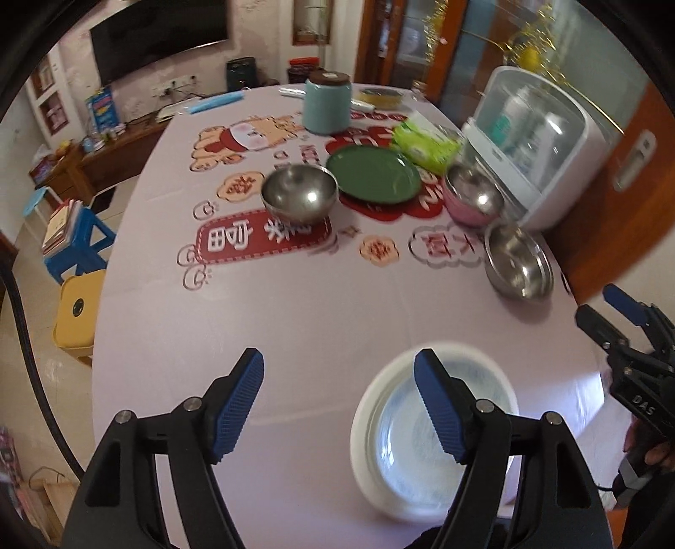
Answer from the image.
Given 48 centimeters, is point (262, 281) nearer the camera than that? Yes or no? yes
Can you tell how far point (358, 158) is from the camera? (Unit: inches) 17.9 inches
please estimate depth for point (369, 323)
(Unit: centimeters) 31.7 centimeters
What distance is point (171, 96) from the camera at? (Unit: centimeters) 129.4 centimeters
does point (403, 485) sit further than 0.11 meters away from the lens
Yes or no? yes
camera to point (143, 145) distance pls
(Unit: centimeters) 128.6 centimeters
